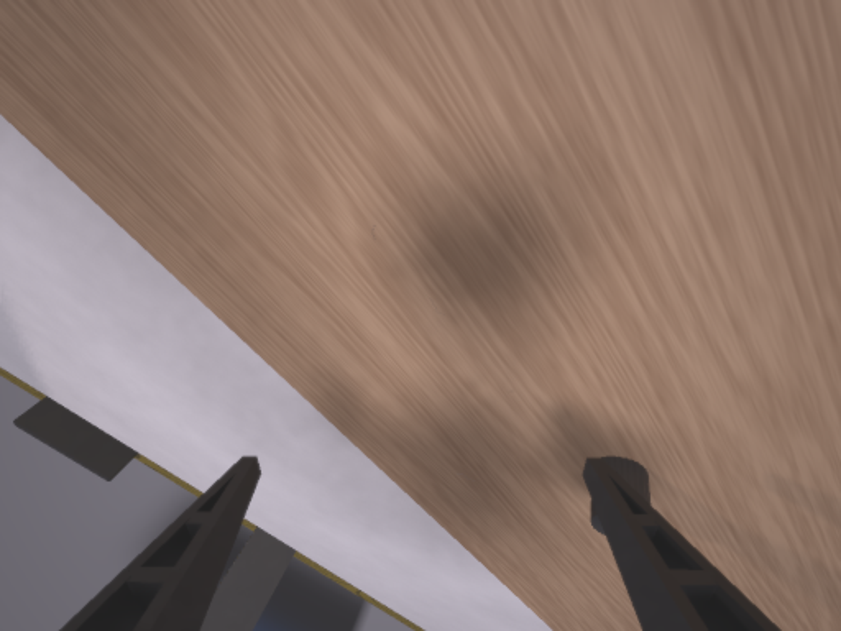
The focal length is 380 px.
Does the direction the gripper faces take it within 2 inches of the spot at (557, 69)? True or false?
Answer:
false
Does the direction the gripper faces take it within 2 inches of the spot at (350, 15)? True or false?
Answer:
false
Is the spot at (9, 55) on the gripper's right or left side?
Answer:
The answer is left.
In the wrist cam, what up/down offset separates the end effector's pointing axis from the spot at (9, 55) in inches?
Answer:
Go 3.8 inches up.
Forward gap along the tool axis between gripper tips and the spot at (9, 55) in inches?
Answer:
Estimated 3.0 inches.
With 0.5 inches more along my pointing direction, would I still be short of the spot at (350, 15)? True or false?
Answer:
true
